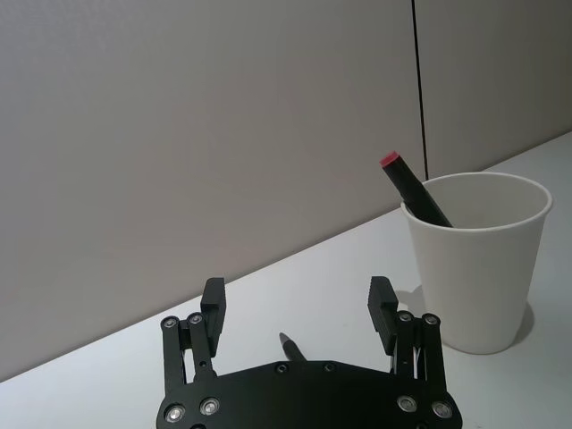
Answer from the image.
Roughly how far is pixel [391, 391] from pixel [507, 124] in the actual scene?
About 55.2 centimetres.
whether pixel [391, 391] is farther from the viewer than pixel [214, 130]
No
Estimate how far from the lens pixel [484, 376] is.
It's 24.1 centimetres away.
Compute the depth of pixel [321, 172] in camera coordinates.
Roughly 43.0 centimetres.
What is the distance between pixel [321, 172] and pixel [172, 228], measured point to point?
They're about 18.6 centimetres apart.
